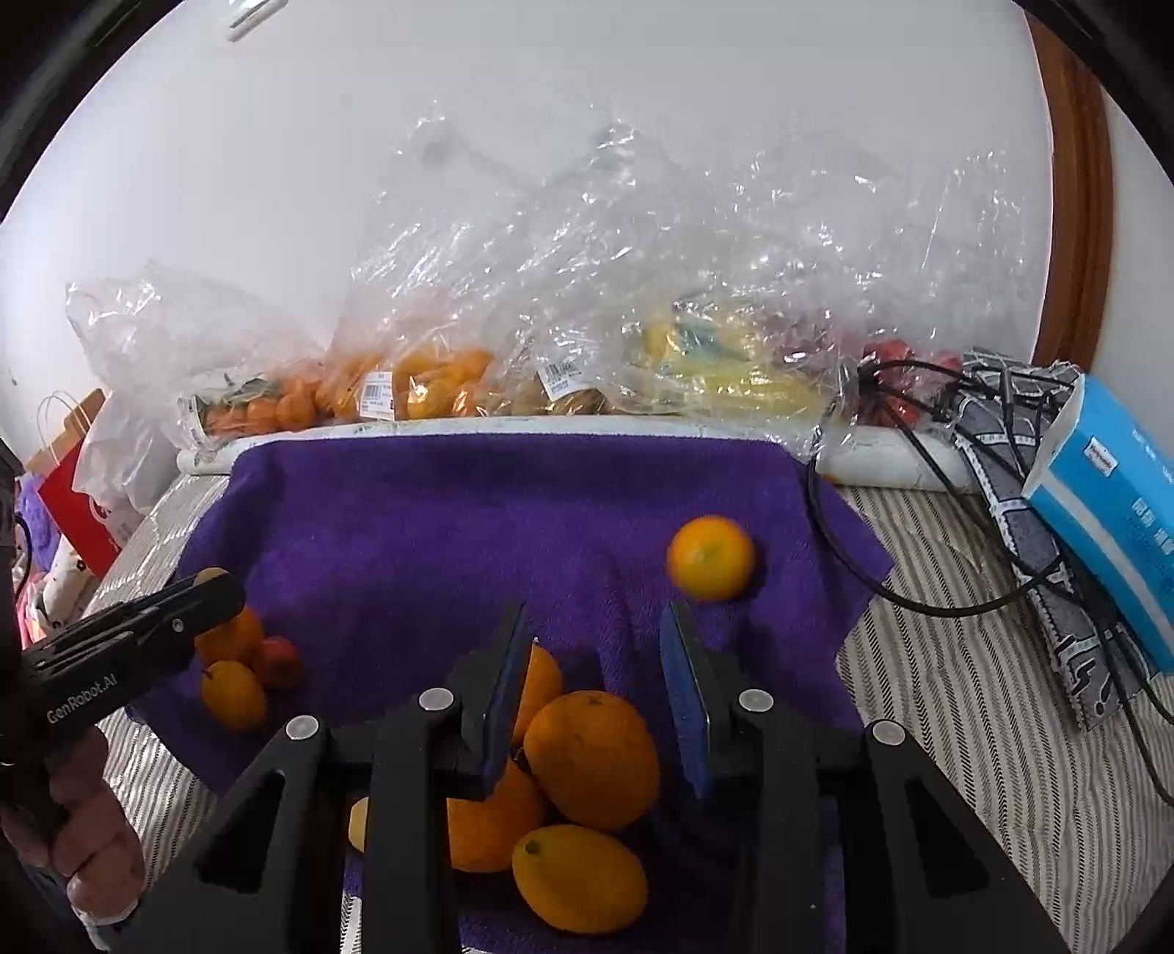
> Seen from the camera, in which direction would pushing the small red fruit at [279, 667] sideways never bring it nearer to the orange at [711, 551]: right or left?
left
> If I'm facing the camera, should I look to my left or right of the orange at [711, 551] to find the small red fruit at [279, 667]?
right
